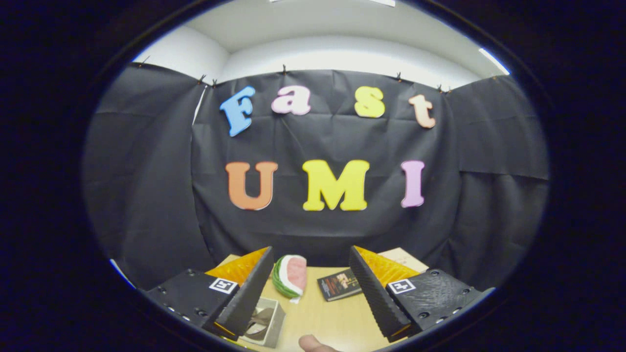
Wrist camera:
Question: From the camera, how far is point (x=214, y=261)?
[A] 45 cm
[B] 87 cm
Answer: B

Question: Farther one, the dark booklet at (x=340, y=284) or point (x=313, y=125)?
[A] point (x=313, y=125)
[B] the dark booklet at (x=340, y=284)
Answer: A

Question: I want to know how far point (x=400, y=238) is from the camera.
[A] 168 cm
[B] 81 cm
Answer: B

